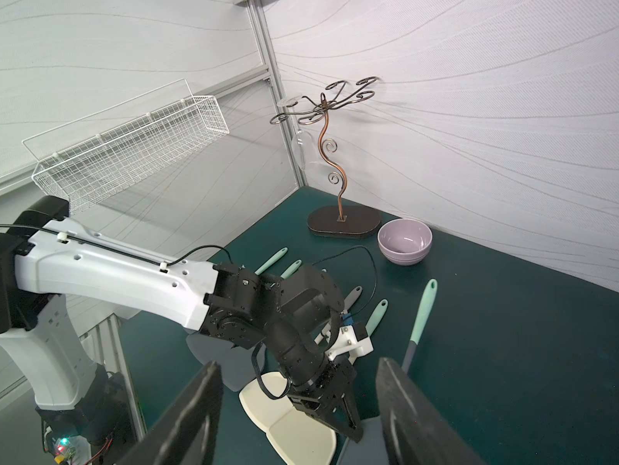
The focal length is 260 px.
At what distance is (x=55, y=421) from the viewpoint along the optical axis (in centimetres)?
37.3

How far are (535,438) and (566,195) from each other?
1.167 ft

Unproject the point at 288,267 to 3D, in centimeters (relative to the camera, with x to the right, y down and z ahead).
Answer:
(-5.9, 8.8, 71.5)

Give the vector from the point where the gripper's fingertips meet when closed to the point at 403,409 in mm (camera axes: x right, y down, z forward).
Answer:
(32, -1, -18)

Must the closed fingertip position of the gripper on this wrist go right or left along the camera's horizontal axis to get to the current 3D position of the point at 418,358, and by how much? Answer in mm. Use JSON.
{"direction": "right", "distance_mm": 196}

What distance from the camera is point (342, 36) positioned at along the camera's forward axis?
0.59m

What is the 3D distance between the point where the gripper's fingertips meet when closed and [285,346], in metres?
0.26

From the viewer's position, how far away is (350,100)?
65.1 centimetres

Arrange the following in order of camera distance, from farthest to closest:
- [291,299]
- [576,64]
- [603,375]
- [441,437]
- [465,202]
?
[465,202]
[603,375]
[576,64]
[291,299]
[441,437]

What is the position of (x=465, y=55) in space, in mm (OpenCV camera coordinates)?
(264, -282, 453)

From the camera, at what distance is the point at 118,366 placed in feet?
1.90

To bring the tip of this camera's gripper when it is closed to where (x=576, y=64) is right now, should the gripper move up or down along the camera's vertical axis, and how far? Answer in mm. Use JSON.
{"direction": "up", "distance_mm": 265}

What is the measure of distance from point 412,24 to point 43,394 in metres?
0.81

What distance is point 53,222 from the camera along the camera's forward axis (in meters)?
0.26

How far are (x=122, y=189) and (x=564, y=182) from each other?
0.90m

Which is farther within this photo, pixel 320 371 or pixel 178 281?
pixel 320 371

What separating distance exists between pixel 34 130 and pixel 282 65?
61.3cm

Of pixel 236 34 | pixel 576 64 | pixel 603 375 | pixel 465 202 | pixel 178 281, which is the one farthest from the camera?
pixel 236 34

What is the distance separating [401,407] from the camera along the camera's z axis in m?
0.08

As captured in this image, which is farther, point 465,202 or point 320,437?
point 465,202

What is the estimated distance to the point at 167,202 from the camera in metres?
0.70

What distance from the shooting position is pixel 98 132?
0.57 metres

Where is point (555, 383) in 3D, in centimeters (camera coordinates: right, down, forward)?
(36.7, 21.0, 41.5)

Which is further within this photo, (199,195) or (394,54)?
(199,195)

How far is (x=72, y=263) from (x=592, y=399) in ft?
2.23

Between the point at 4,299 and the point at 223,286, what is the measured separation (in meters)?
0.20

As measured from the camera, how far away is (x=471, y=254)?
62.2 cm
